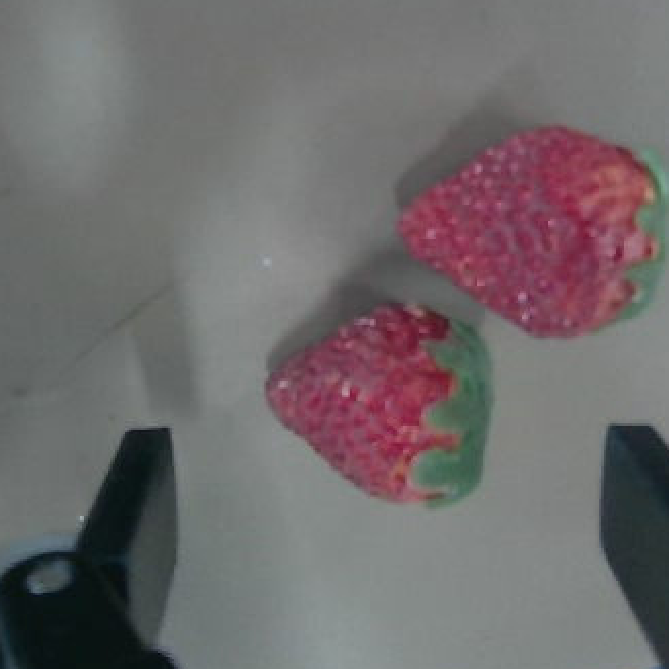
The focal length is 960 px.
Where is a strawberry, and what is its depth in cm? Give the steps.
Pixel: (389, 399)
Edges: (332, 335), (479, 466)
Span in pixels = √((479 − 332)² + (466 − 335)²) = 197 px
True span ≈ 3.1 cm
Depth = focal length × true span ÷ span in pixels = 960 × 3.1 ÷ 197 = 15.1 cm
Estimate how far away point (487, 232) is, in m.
0.14
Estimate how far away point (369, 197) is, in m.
0.15
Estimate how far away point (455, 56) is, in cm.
14.0
